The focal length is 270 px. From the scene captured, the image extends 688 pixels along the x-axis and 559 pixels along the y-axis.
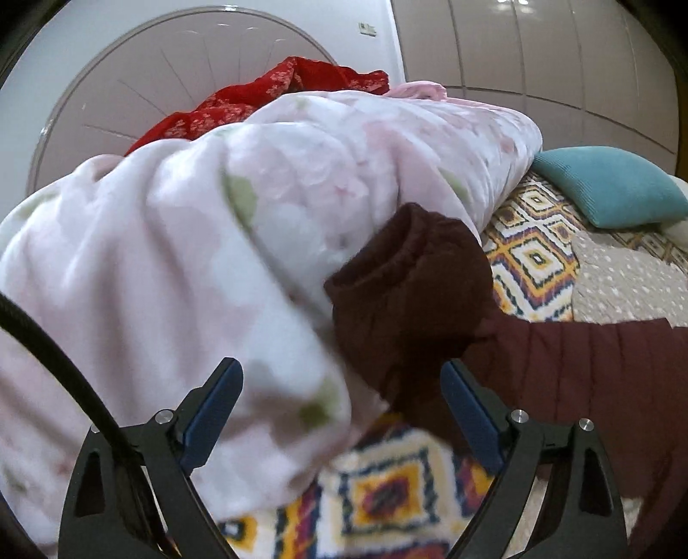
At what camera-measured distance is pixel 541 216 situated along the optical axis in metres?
0.42

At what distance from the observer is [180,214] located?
11.9 centimetres

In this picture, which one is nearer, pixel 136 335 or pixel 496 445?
pixel 496 445

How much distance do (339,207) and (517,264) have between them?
0.30 m

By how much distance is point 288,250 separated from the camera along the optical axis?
0.504 feet

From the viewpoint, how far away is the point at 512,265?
32.8cm

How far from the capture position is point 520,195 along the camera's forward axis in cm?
49.0

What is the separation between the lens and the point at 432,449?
17.9cm

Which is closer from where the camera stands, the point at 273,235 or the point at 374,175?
the point at 273,235

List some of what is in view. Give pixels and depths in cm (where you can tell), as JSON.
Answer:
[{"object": "red cloth", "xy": [275, 95]}, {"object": "pink-white duvet", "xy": [181, 267], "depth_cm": 11.7}]

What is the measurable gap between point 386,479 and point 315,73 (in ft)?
3.31

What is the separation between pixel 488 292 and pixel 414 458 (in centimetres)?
15.2

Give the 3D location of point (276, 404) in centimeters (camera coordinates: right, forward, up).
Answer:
(-3.8, 14.0, -6.8)

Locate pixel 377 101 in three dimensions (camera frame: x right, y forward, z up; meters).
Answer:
(0.036, 0.222, 0.191)

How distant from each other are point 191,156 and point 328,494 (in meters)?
0.27

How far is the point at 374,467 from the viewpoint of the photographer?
175mm

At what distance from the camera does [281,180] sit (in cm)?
15.5

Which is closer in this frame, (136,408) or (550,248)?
(136,408)
